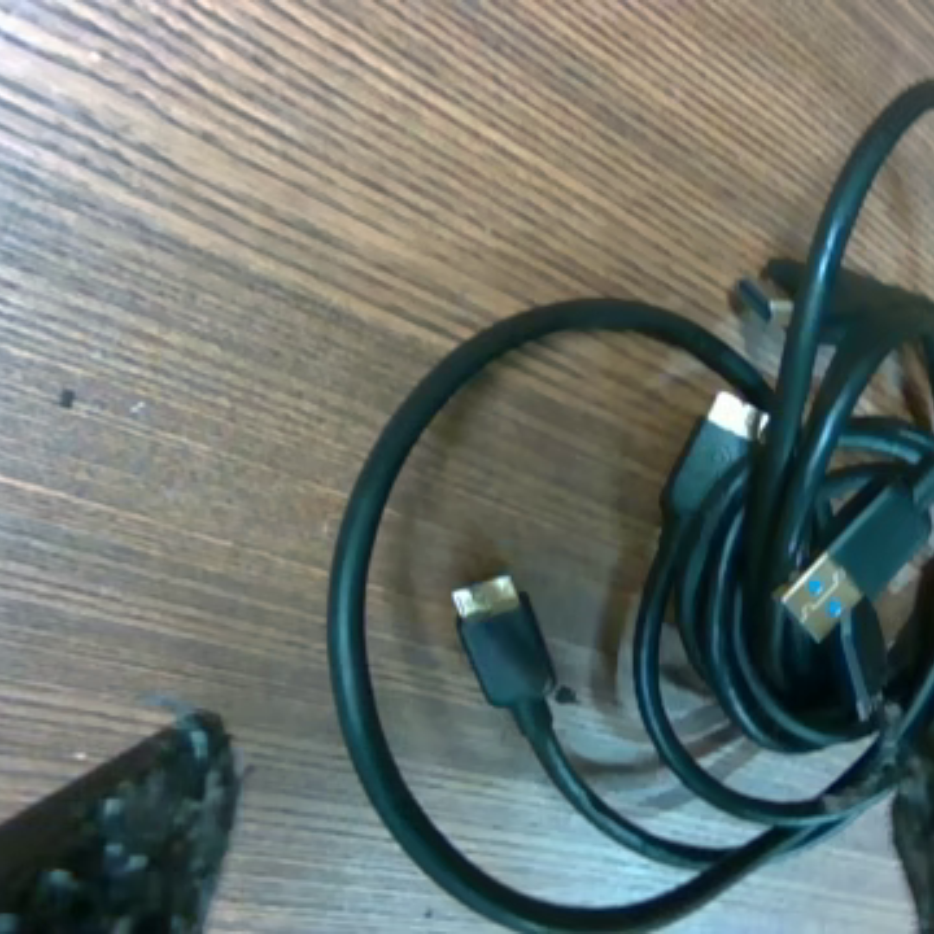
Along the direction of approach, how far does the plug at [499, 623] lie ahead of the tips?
It's 6.2 centimeters.

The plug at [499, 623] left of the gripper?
yes

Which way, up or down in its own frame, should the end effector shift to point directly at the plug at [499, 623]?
The gripper should go down.

